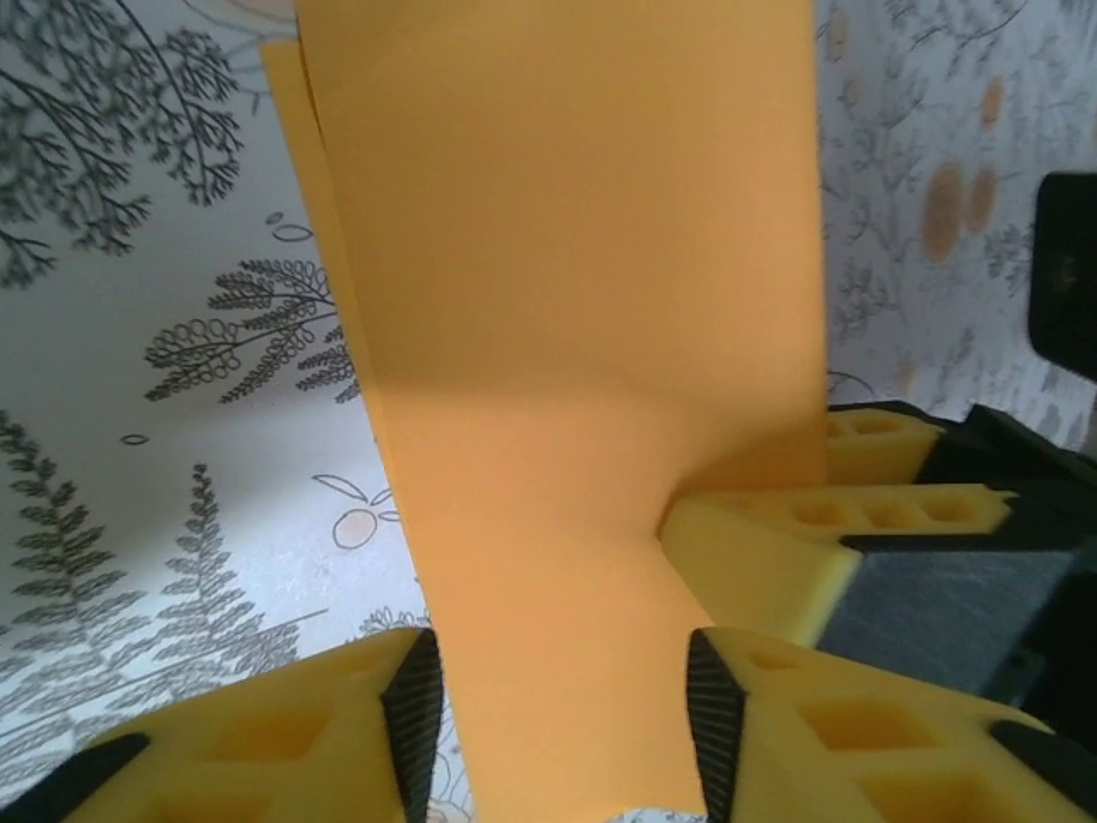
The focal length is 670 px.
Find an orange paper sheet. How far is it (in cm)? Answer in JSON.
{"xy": [569, 187], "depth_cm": 11.7}
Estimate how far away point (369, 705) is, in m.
0.07
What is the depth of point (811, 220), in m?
0.13
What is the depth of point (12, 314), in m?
0.09
